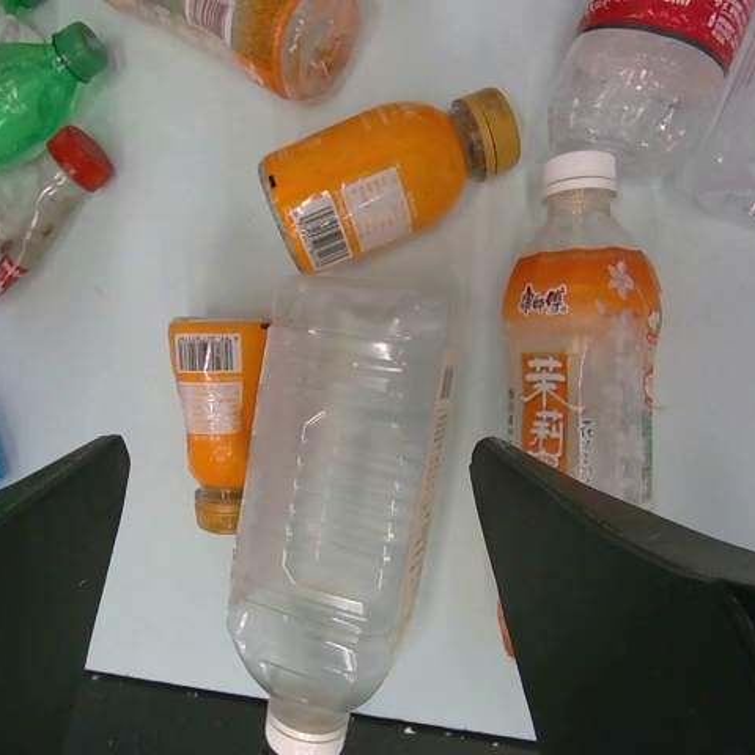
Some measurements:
Query: For a viewer looking at a mirror reflection of this photo, which item sits on the left-hand side, the red cap seen at (73,150) or the orange bottle seen at (370,181)?
[1] the orange bottle [2] the red cap
Result: [1] the orange bottle
Query: A stop to keep the red cap seen at (73,150) from being dragged toward the gripper should go on which side of the red cap seen at (73,150), left or right, in the camera's view?
[1] left [2] right
Result: [2] right
